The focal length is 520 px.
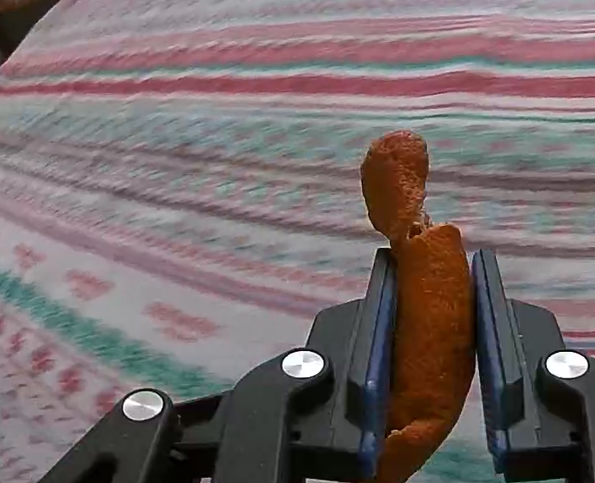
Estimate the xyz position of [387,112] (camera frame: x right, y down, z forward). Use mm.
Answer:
(41, -59, 234)

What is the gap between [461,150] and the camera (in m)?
0.203

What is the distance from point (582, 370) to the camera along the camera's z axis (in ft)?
0.228

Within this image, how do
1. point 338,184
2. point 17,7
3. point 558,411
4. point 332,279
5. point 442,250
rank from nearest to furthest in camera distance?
point 558,411, point 442,250, point 332,279, point 338,184, point 17,7

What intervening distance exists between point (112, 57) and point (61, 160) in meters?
0.104

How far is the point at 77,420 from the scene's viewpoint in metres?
0.214

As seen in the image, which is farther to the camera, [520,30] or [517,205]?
[520,30]

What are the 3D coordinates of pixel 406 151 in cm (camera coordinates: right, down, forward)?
(2.5, -2.1, 11.9)

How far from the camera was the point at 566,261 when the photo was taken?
161mm

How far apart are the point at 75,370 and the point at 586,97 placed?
0.264 m

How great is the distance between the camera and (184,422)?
79 mm

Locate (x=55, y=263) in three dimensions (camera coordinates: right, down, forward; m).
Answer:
(-0.140, 0.018, 0.278)

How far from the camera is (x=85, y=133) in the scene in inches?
13.44

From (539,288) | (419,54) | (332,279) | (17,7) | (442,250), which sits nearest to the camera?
(442,250)

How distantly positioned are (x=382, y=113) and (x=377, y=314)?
0.528ft

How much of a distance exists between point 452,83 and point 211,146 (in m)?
0.129

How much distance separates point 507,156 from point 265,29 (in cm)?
19.2

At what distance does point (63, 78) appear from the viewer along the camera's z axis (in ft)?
1.338

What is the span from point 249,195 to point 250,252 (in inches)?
1.24

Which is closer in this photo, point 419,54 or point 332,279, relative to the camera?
point 332,279

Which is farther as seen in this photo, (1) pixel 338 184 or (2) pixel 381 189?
(1) pixel 338 184

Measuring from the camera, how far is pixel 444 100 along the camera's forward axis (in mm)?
222

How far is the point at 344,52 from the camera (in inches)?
10.67
